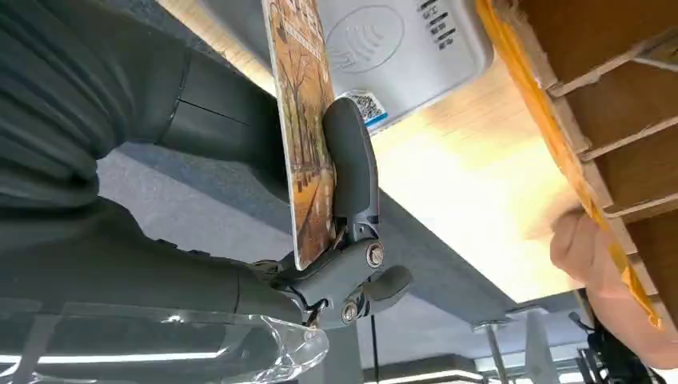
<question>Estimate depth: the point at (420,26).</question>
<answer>0.136 m</answer>
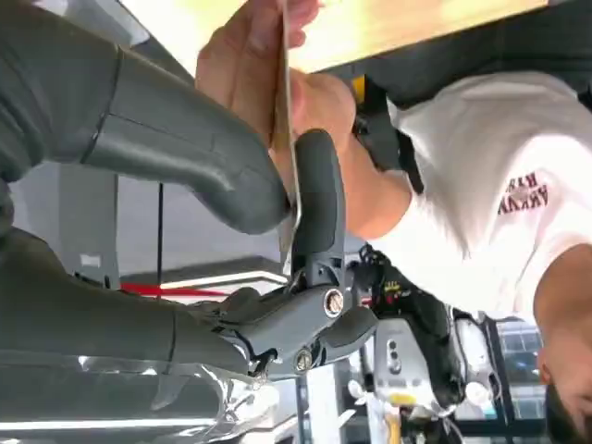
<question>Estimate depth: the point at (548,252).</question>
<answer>0.653 m</answer>
